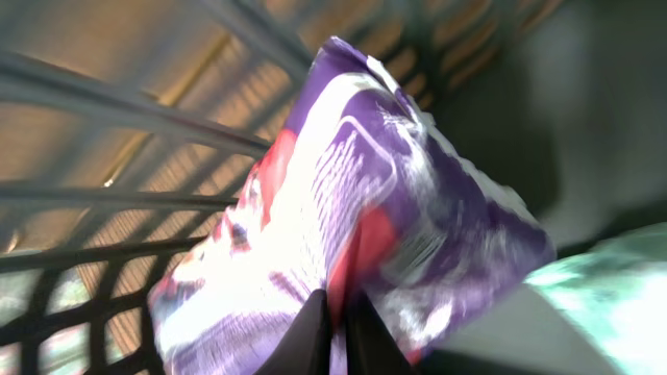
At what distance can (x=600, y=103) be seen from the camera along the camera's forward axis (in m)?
0.177

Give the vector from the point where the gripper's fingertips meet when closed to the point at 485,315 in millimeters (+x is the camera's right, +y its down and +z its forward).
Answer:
(86, 39, 96)

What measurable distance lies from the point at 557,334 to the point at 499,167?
9.5cm

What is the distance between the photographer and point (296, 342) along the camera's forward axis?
0.065 m

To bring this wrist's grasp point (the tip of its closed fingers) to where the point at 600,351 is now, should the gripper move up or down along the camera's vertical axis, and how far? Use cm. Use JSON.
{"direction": "down", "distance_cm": 5.0}

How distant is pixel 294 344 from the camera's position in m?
0.064

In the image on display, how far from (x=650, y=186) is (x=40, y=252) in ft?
0.880

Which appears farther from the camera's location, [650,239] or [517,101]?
[517,101]

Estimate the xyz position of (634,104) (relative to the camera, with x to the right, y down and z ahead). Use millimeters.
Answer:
(153, -43, 172)

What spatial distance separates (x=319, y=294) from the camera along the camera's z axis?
0.088m

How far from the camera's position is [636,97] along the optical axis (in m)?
0.172

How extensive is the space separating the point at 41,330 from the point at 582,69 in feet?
0.919

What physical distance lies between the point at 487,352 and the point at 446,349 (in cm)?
2.2

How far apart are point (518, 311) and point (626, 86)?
0.431ft

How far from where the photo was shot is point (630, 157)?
0.563ft

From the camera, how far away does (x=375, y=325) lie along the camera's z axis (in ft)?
0.232

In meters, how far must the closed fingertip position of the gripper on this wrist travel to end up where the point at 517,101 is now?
0.164

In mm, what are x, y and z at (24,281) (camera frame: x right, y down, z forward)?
(-114, 34, 122)

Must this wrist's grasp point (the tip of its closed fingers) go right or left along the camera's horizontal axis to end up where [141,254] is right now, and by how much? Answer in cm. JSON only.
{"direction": "left", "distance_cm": 8.8}

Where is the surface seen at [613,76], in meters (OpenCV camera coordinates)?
(0.146, -0.059, 0.176)

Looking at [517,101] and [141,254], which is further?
[517,101]

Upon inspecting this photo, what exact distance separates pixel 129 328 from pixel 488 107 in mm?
222

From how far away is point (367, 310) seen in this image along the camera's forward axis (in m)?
0.078

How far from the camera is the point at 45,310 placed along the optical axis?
0.430ft
